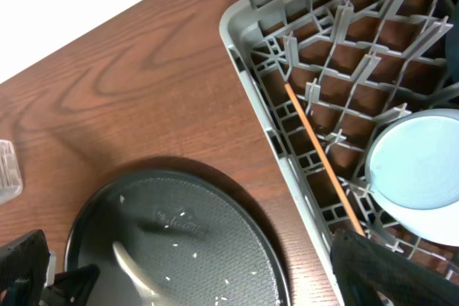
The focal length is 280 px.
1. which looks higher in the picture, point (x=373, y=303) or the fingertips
the fingertips
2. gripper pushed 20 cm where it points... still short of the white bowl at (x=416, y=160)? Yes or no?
no
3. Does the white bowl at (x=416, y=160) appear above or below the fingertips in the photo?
above
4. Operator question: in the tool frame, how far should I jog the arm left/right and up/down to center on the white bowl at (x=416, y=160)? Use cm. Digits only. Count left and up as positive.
[-18.8, -3.2]
